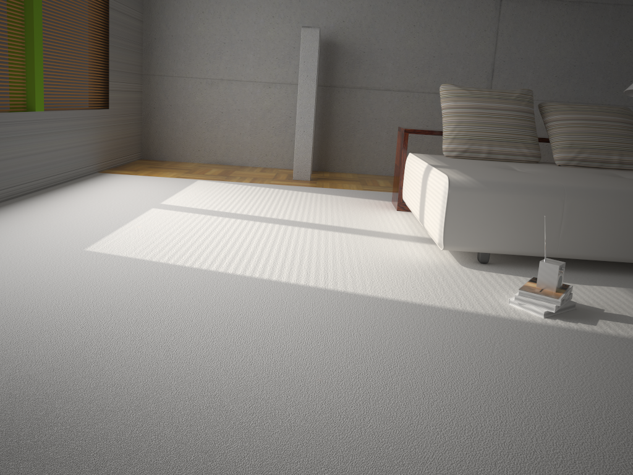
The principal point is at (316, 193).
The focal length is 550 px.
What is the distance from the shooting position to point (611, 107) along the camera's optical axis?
4.56 m

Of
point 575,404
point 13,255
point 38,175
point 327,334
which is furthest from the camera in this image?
point 38,175

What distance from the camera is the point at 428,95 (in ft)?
22.8

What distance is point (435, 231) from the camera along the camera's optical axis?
328cm

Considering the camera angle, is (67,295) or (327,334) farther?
(67,295)

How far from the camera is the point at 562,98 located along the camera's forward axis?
6.93 metres

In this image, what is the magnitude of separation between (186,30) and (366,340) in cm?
574

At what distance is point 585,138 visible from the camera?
4.30 m

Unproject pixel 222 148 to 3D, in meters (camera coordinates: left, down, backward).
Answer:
(1.23, -0.59, -7.12)

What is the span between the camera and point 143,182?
540cm

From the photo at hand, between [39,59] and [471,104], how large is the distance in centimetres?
357

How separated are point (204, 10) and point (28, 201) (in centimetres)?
363

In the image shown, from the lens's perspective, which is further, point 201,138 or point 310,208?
point 201,138

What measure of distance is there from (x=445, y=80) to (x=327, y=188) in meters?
2.35

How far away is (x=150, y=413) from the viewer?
5.07 feet

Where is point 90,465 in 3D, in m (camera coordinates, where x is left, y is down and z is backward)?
(0.55, 0.66, -1.32)

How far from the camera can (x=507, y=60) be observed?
6.87 m

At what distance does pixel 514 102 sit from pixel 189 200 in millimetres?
2827

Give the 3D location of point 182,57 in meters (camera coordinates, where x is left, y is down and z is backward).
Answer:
(1.70, -1.73, -6.94)

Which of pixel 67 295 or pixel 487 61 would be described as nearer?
pixel 67 295

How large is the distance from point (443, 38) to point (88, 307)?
227 inches

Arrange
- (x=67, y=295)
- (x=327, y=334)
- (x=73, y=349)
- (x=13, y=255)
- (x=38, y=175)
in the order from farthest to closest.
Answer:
1. (x=38, y=175)
2. (x=13, y=255)
3. (x=67, y=295)
4. (x=327, y=334)
5. (x=73, y=349)

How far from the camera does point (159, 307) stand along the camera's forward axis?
7.58 ft
